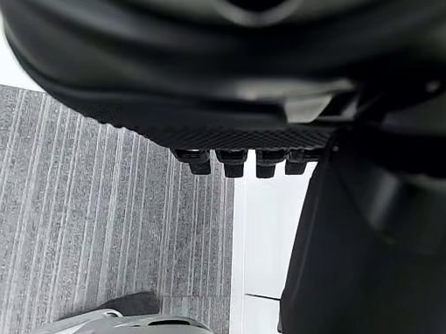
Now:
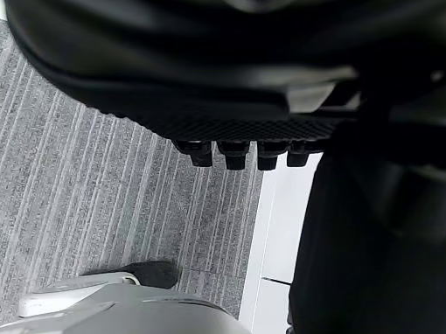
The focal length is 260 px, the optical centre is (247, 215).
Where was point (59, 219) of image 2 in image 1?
[25, 267]
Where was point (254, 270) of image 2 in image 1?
[237, 287]
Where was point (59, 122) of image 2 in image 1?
[15, 168]
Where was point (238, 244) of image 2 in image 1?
[218, 262]
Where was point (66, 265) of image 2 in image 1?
[38, 313]
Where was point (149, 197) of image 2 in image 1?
[119, 229]
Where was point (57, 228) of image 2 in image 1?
[24, 276]
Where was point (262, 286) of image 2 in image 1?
[246, 302]
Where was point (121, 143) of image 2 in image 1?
[83, 179]
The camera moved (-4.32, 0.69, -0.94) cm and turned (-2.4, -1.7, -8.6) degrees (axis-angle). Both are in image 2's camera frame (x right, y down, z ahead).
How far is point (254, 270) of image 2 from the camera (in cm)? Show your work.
Same point in image 1: (237, 287)
Lens distortion: small
Corrected for the turn = (237, 287) rotated by (2.4, 1.7, 8.6) degrees = (235, 274)
Disparity in x = 235 − 254 = -19 px
Pixels from centre = 235 − 247 = -12 px
Depth = (focal length × move right − pixels from centre × move ahead) / disparity = (260 × (-4.32) − (-12) × (-0.94)) / (-19) = (-1123.2 − 11.28) / (-19) = -1134.48 / (-19) = 59.7 cm
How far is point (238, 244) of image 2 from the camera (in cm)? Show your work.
Same point in image 1: (218, 262)
Lens distortion: small
Corrected for the turn = (218, 262) rotated by (2.4, 1.7, 8.6) degrees = (220, 247)
Disparity in x = 220 − 238 = -18 px
Pixels from centre = 220 − 247 = -27 px
Depth = (focal length × move right − pixels from centre × move ahead) / disparity = (260 × (-4.32) − (-27) × (-0.94)) / (-18) = (-1123.2 − 25.38) / (-18) = -1148.58 / (-18) = 63.8 cm
